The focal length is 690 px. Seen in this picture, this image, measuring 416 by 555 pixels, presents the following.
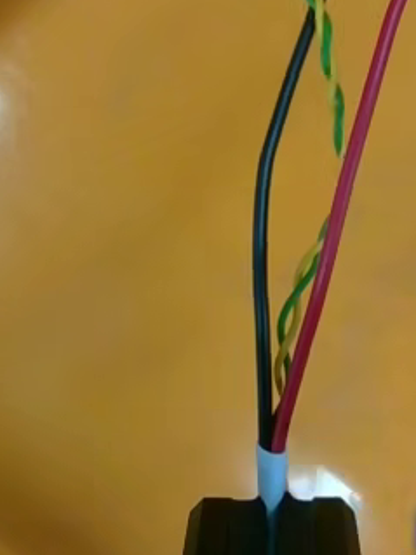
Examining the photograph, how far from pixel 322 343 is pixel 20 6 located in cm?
13.1

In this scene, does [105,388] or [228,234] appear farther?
[105,388]

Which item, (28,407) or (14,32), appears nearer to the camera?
(14,32)

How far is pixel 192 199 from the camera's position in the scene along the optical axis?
0.199 m

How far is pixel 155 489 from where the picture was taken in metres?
0.241

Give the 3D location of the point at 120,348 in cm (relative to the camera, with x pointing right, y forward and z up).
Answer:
(-2.6, 22.0, -2.1)

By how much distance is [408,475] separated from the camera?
0.234 m

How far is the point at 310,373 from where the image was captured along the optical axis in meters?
0.221

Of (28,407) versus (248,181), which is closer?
(248,181)

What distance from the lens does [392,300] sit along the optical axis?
209mm

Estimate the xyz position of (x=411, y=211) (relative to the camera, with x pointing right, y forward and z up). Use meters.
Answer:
(0.060, 0.197, 0.019)

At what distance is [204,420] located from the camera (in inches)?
9.03

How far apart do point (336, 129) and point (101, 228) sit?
74 millimetres

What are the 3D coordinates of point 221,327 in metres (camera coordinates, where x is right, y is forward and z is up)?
(0.005, 0.216, -0.015)

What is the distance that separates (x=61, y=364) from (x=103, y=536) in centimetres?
6.7

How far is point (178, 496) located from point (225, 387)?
0.147 feet

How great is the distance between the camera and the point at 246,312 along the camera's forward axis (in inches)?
8.38

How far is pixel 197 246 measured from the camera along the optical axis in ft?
0.672

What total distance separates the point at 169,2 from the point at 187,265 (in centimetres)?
7.6

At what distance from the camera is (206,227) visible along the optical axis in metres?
0.202

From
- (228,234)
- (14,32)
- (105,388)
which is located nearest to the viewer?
(14,32)

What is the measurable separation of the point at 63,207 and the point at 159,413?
0.241 feet

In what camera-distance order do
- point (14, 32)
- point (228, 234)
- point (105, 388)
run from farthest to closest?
point (105, 388)
point (228, 234)
point (14, 32)
